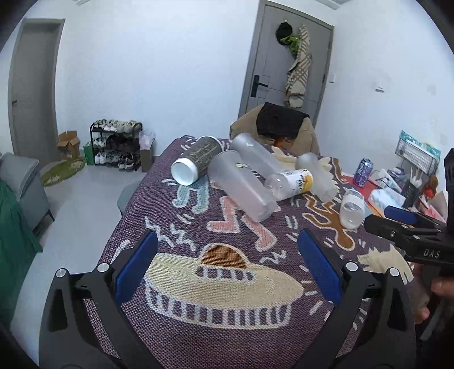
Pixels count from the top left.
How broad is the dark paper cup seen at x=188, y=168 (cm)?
Approximately 6.3 cm.
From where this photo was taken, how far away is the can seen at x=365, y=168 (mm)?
Approximately 536 mm.
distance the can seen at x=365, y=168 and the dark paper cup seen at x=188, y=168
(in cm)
Approximately 65.7 cm.
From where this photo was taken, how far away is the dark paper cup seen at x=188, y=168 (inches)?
Approximately 14.2 in.
